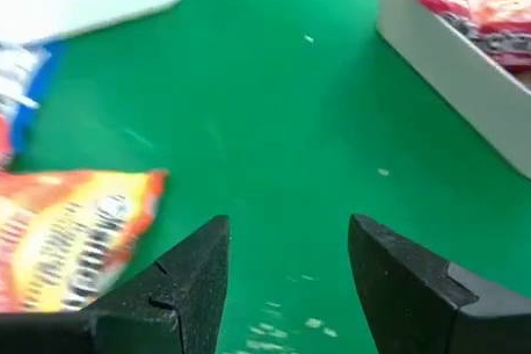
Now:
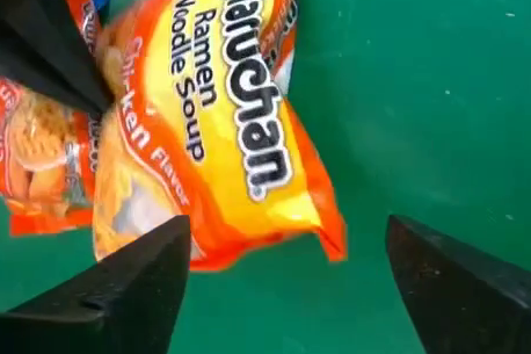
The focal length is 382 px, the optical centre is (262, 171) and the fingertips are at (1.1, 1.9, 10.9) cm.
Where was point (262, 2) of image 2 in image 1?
[115, 236]
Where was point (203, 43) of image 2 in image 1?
[68, 246]
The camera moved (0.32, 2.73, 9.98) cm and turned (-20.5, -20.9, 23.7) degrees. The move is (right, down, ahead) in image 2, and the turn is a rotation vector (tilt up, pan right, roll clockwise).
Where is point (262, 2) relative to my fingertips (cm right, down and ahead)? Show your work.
Match in image 1: (115, 236)
Lens distortion: small
Without the rotation = (115, 236) rotated by (20.5, 20.9, -23.7) degrees = (267, 123)
Disparity in y = 123 - 2 = 121 px
Pixels from centre = 123 - 171 = -48 px
Depth = (focal length × move down - pixels from centre × move ahead) / disparity = (382 × 2.73 - (-48) × 9.98) / 121 = (1042.86 - (-479.04)) / 121 = 1521.9 / 121 = 12.6 cm
Right of the camera = (x - centre x) × depth / focal length = (262 - 262) × 12.6 / 382 = 0.0 cm
Down from the camera = (y - centre y) × depth / focal length = (2 - 171) × 12.6 / 382 = -5.6 cm
Offset = (right, down, depth) - fingertips = (0.0, -5.6, 12.6) - (1.1, 1.9, 10.9) = (-1.1, -7.5, 1.7) cm
Between the fingers? no
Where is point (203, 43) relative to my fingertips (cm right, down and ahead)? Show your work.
Match in image 1: (68, 246)
Lens distortion: small
Without the rotation = (68, 246) rotated by (20.5, 20.9, -23.7) degrees = (236, 146)
Disparity in y = 146 - 43 = 103 px
Pixels from centre = 146 - 171 = -25 px
Depth = (focal length × move down - pixels from centre × move ahead) / disparity = (382 × 2.73 - (-25) × 9.98) / 103 = (1042.86 - (-249.5)) / 103 = 1292.36 / 103 = 12.5 cm
Right of the camera = (x - centre x) × depth / focal length = (203 - 262) × 12.5 / 382 = -1.9 cm
Down from the camera = (y - centre y) × depth / focal length = (43 - 171) × 12.5 / 382 = -4.2 cm
Offset = (right, down, depth) - fingertips = (-1.9, -4.2, 12.5) - (1.1, 1.9, 10.9) = (-3.0, -6.1, 1.6) cm
Between the fingers? no
